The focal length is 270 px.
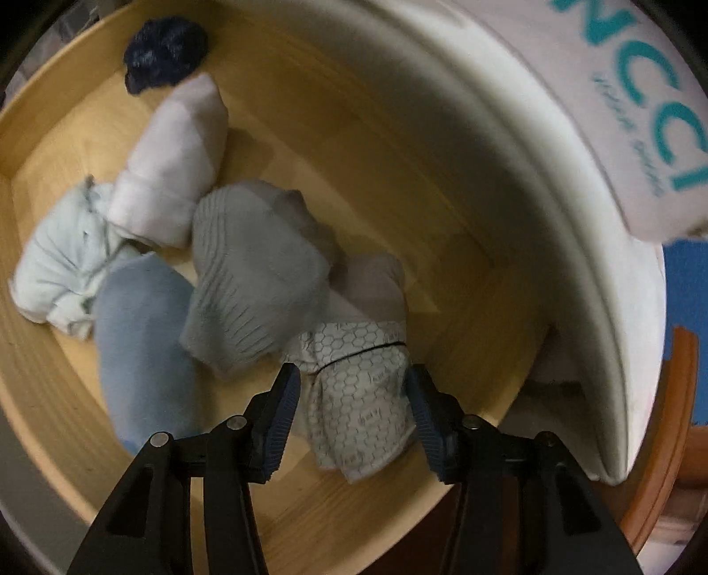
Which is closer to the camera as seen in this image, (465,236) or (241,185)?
(241,185)

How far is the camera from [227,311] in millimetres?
105

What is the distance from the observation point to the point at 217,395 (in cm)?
13.2

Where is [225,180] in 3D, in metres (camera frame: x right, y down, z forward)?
(-0.077, -0.074, 0.144)

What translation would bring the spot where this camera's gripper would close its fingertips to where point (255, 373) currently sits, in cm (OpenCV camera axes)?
(-5.2, 0.4, 0.9)

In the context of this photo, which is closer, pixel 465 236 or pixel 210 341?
pixel 210 341

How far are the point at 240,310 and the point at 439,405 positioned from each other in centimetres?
8.4

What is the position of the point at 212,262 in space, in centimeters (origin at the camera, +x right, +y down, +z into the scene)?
(-5.7, -1.5, 10.3)

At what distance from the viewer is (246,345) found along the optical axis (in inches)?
4.26

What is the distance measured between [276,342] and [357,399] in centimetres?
4.1

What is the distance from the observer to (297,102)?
0.527ft

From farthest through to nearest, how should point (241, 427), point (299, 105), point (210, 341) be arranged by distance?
point (299, 105), point (210, 341), point (241, 427)

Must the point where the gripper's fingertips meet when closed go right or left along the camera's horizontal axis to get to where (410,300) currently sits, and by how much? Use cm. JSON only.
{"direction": "right", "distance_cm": 3.9}

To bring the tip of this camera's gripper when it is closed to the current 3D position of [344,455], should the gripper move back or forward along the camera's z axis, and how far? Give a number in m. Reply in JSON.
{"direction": "back", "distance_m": 0.027}

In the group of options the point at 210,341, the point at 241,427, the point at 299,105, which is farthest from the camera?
the point at 299,105

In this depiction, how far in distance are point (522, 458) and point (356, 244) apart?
14.3 cm

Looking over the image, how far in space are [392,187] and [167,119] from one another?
14.9cm

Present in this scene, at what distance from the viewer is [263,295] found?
10.4cm

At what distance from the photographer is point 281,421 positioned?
8.3 cm

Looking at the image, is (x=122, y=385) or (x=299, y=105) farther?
(x=299, y=105)

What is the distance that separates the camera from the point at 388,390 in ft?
0.353

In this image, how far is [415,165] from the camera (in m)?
0.183

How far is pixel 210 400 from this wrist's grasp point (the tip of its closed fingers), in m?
0.081

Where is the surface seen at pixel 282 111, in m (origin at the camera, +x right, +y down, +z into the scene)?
(-0.048, -0.136, 0.157)

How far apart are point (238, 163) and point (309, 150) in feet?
0.157

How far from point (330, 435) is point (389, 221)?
133 mm

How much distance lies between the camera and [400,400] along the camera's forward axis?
10.9 cm
